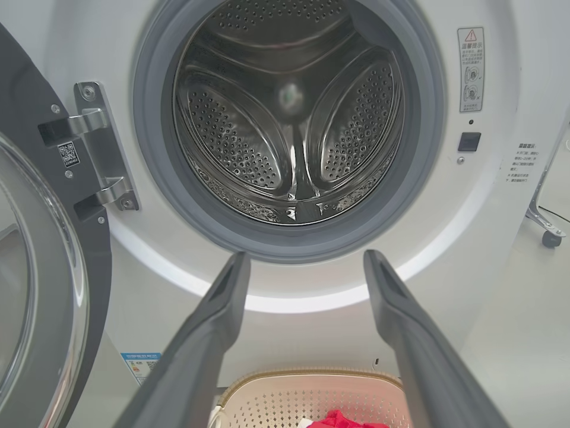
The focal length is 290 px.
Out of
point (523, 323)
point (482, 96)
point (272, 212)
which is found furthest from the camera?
point (523, 323)

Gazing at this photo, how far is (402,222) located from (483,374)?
1.564ft

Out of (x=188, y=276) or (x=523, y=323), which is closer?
(x=188, y=276)

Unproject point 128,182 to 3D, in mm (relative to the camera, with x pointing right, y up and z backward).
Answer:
(-164, 33, -315)

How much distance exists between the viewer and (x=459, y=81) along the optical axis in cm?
26.9

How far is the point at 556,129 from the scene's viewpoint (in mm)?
276

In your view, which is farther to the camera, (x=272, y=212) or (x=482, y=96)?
(x=272, y=212)

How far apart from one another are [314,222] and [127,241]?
218mm

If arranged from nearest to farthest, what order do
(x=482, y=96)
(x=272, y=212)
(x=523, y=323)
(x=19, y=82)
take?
(x=19, y=82) → (x=482, y=96) → (x=272, y=212) → (x=523, y=323)

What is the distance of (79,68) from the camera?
259mm

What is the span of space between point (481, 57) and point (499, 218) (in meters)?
0.182

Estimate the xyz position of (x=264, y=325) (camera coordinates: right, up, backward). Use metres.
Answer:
(-0.028, -0.162, -0.416)

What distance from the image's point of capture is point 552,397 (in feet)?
1.760

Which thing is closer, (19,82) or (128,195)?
(19,82)

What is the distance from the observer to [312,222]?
0.355 meters

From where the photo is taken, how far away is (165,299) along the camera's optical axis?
382 millimetres

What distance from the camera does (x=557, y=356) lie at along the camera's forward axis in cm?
62.7

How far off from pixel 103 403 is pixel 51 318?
32.4 cm

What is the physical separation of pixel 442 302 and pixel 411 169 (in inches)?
8.59

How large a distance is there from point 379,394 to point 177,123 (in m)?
0.435

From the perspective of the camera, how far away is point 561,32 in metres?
0.237

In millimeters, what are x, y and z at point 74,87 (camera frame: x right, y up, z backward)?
(-185, 111, -266)

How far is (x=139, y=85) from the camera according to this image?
274 millimetres
